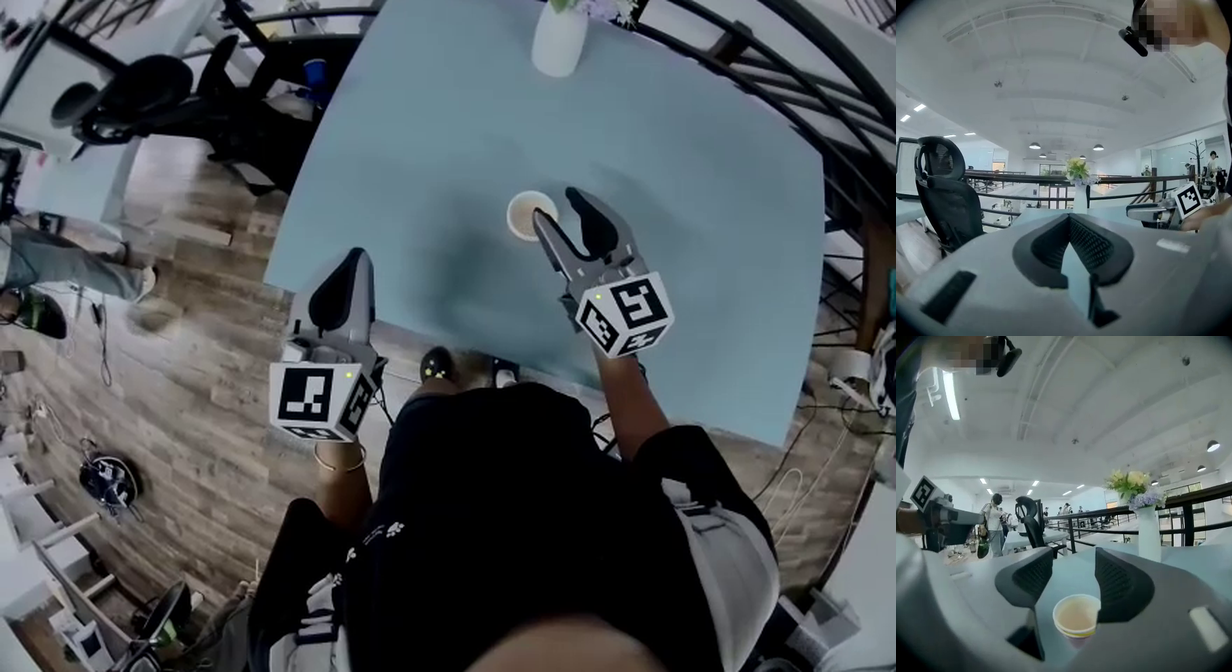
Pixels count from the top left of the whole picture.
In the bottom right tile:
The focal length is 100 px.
<question>What is the depth value of the surface at column 1058, row 490? Use feet.</question>
<answer>~18.8 feet.</answer>
<question>Find out if the surface at column 1017, row 468 is farther than 7 feet from the camera
Reply YES or NO.</question>
<answer>YES.</answer>
<question>Tell me how far it is between the surface at column 1110, row 421 and the surface at column 1163, row 515. Use feet.</question>
<answer>~20.6 feet.</answer>
<question>From the surface at column 1079, row 409, how far is the surface at column 1041, row 449? Use feet.</question>
<answer>~5.7 feet.</answer>
<question>I'd like the distance from the camera to the surface at column 1079, row 409. Use feet.</question>
<answer>~6.6 feet.</answer>
<question>What depth would a depth sensor at the camera report for the surface at column 1110, row 421? Use feet.</question>
<answer>~7.8 feet.</answer>
<question>How far do you reckon the surface at column 1037, row 526 is from the surface at column 1017, row 468? Use feet.</question>
<answer>~9.2 feet.</answer>
